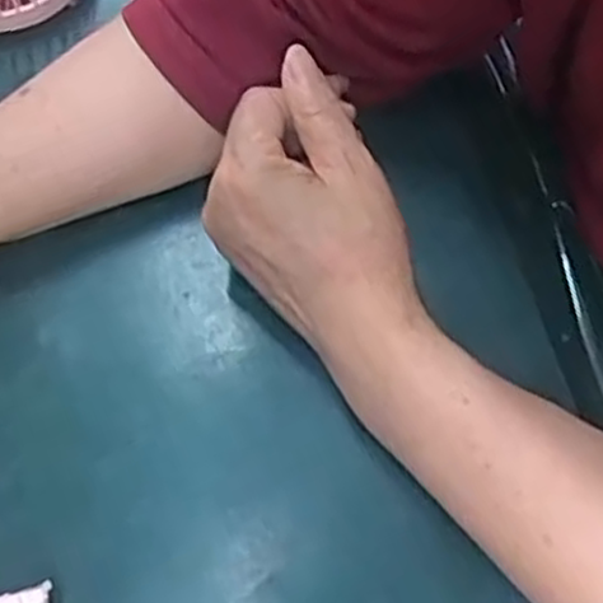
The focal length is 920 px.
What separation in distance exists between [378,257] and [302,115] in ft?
0.220

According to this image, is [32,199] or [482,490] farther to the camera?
[32,199]

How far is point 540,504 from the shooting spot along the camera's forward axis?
1.039 ft

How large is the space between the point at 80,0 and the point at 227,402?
0.226 meters

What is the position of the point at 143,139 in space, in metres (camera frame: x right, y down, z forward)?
(-0.069, -0.070, 0.389)

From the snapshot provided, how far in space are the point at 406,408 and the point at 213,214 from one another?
0.351 feet

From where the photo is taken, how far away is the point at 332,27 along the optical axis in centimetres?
37.4

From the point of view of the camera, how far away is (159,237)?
41.6cm

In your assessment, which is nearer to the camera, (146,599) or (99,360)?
(146,599)

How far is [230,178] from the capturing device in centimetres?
35.0

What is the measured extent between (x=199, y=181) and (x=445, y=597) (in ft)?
0.673

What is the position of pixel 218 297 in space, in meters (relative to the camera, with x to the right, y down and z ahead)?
(-0.038, -0.003, 0.409)

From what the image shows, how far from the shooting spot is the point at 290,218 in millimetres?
348

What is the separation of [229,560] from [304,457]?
51 mm

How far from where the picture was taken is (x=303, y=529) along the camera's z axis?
1.240 ft

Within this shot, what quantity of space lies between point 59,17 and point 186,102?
122 mm

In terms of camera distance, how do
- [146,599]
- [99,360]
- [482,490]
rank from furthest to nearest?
1. [99,360]
2. [146,599]
3. [482,490]

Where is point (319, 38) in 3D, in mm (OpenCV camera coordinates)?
(8, -112, 380)

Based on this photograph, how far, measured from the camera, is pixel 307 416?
15.64 inches

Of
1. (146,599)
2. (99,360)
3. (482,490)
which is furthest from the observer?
(99,360)

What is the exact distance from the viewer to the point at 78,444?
1.264ft

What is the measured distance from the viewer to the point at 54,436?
1.265 feet
